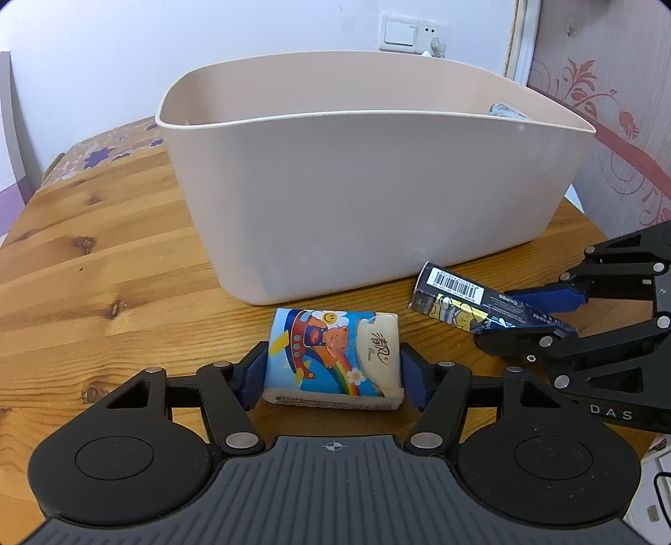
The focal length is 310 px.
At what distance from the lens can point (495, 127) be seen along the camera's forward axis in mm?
117

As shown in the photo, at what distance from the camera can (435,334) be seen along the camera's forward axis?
0.18 m

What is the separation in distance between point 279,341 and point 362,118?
10.0cm

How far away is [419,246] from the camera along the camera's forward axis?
171 mm

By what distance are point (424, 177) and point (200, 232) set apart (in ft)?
0.35

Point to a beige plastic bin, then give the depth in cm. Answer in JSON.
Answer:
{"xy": [369, 184], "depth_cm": 12.7}

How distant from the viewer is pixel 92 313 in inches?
7.03

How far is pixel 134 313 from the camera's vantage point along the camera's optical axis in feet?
0.59

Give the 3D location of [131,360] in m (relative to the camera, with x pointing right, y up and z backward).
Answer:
(-0.125, -0.053, -0.158)

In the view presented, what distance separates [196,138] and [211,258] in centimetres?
7.5

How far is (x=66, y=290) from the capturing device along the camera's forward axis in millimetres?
191

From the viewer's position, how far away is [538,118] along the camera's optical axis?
21.8 cm

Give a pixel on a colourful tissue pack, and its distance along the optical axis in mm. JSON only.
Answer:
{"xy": [335, 356], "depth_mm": 133}

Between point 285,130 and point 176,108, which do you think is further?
point 176,108

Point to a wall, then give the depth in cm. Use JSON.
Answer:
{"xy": [209, 33], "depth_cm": 41.7}

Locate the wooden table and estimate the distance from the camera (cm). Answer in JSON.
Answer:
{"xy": [105, 260], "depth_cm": 21.6}

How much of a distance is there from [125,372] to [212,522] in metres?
0.16

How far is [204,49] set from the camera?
0.44 metres

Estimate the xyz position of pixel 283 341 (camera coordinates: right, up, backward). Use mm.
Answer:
(-23, -30, -138)

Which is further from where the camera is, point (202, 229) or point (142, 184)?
point (142, 184)

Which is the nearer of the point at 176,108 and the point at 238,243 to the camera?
the point at 238,243

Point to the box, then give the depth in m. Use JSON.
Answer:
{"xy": [461, 300], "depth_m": 0.163}
